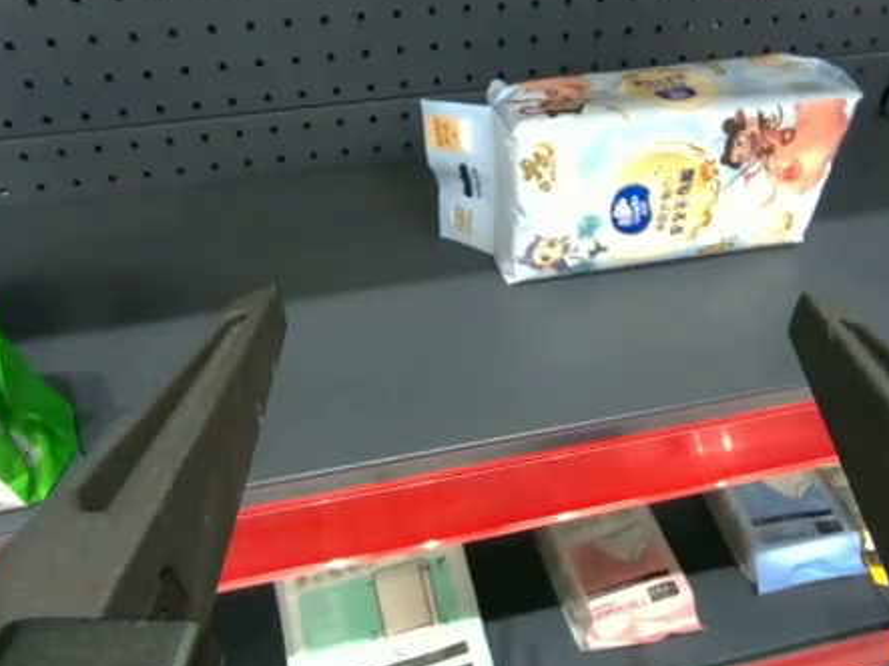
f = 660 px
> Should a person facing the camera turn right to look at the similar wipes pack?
no
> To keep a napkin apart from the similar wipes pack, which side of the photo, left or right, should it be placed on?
left
